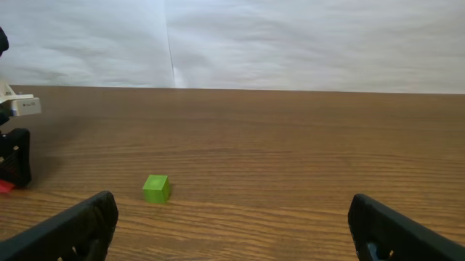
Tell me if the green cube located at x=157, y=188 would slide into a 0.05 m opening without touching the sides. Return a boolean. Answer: true
